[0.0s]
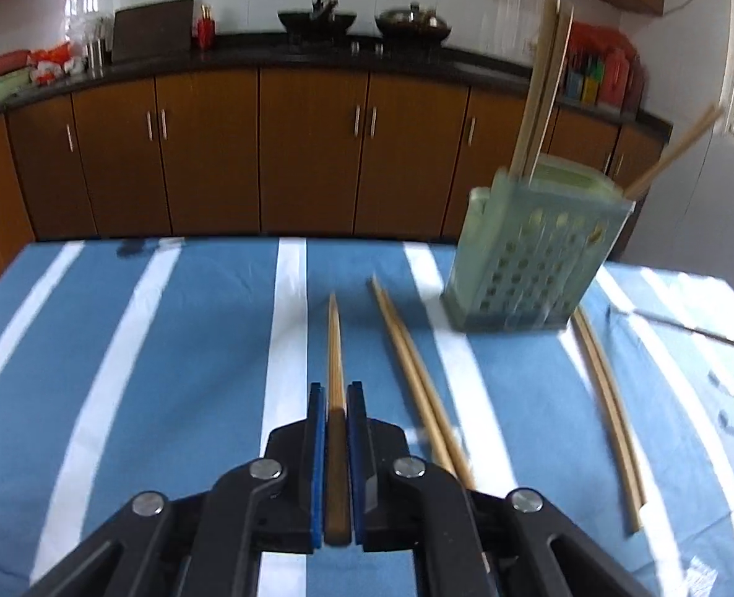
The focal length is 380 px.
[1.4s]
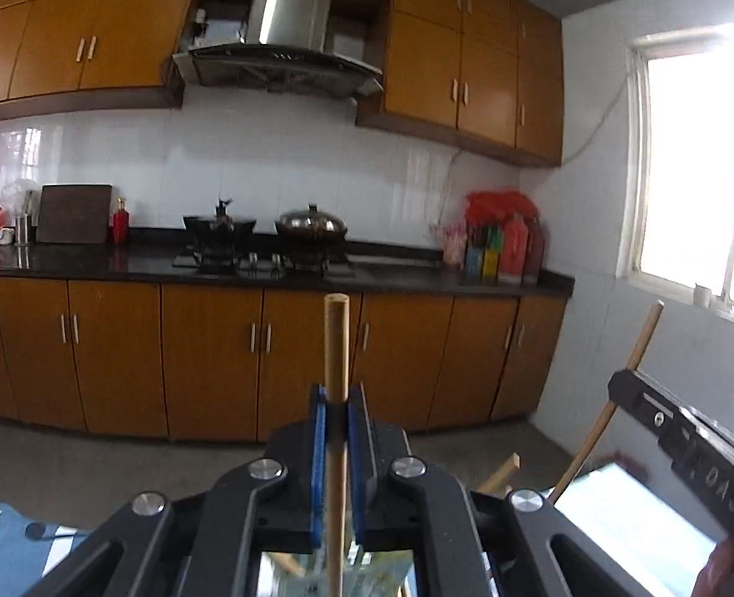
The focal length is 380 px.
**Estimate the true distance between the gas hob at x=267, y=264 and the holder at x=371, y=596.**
1.339 metres

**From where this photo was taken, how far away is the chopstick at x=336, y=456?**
0.109 metres

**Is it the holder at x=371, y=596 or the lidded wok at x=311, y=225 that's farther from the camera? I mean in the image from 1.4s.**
The lidded wok

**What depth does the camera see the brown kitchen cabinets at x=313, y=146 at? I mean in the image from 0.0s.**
1.313 metres

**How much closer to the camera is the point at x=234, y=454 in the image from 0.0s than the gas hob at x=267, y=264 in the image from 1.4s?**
1.282 metres

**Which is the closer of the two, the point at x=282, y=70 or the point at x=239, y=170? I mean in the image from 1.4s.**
The point at x=282, y=70

